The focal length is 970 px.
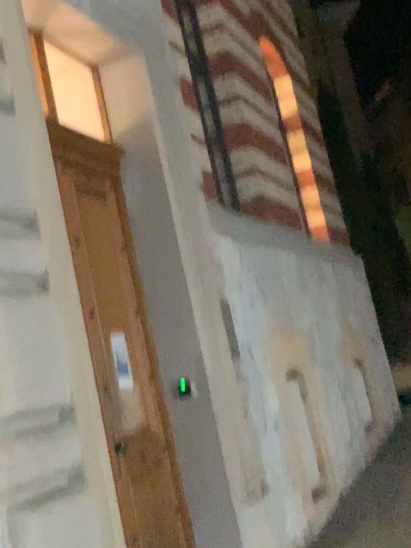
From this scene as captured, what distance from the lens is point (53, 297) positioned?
156 inches

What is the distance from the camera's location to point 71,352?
158 inches

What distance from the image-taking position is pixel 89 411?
4.07 meters

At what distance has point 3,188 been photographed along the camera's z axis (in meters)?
3.88
